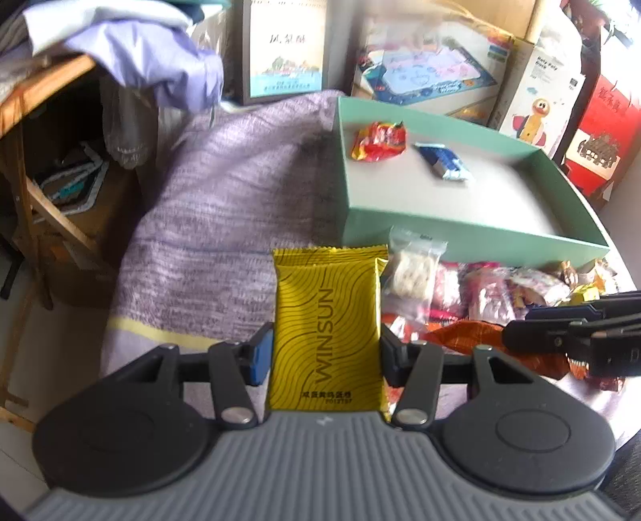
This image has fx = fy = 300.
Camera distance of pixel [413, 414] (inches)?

Looks like 2.4 inches.

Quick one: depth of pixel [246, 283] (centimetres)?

The depth is 23.8 centimetres.

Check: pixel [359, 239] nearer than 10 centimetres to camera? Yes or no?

No.

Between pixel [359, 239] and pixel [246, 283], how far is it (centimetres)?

About 10.2 centimetres apart.

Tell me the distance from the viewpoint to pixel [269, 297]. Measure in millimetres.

About 236 millimetres from the camera.

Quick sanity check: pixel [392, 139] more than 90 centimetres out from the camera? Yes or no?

No.

